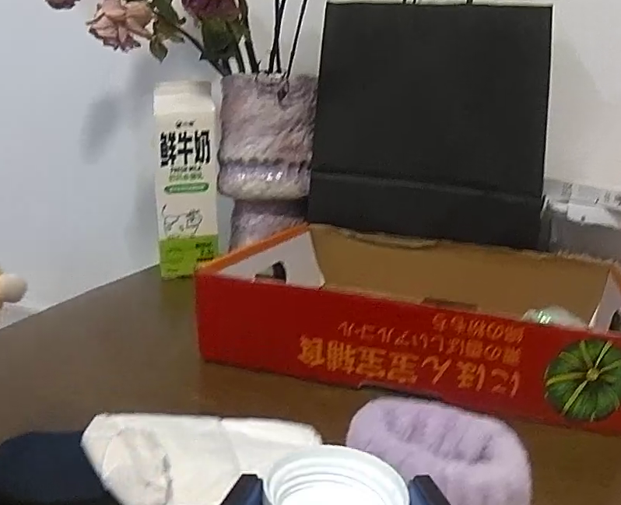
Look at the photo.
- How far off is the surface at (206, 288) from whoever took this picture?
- about 16.6 inches
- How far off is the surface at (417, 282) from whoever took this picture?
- about 23.4 inches
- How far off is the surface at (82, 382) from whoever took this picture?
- about 15.8 inches
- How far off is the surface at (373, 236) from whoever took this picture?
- about 23.8 inches
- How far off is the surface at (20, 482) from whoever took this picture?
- about 9.2 inches
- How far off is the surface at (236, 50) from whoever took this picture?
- about 25.4 inches
